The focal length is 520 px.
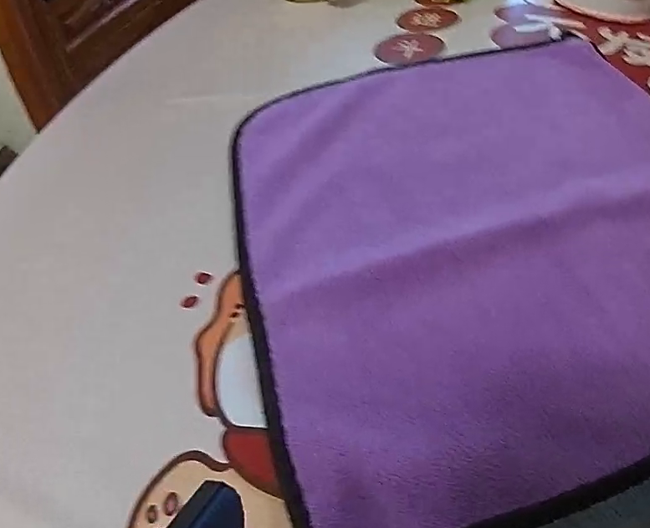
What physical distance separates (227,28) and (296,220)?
1.062 feet

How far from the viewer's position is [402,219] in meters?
0.248

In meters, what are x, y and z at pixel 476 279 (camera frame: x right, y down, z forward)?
(0.065, 0.006, 0.217)

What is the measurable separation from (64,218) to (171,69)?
191mm

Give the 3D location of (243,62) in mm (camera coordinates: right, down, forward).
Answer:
(-77, -171, 415)

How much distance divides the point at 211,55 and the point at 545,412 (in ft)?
1.343

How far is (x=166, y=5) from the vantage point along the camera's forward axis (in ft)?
4.851

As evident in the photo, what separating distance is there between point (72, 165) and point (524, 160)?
32.1 cm

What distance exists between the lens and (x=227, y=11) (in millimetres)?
522

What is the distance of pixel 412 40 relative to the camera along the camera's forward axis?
39.9 centimetres

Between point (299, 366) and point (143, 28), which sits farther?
point (143, 28)

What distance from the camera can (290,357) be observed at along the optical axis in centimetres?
20.8

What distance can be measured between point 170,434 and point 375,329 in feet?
0.317

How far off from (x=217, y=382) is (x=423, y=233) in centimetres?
11.5

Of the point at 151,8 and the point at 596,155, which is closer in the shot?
the point at 596,155

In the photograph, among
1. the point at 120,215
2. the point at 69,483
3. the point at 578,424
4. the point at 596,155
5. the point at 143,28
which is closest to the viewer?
the point at 578,424

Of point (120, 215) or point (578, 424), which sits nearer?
point (578, 424)

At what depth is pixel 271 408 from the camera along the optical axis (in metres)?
0.195

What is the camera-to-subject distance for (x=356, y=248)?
0.240 m

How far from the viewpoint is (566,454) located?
15.8 cm

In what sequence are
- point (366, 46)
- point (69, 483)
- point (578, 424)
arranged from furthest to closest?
point (366, 46) > point (69, 483) > point (578, 424)

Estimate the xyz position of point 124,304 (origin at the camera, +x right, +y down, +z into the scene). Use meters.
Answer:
(-0.105, 0.017, 0.253)

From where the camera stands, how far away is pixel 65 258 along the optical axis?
0.288 m
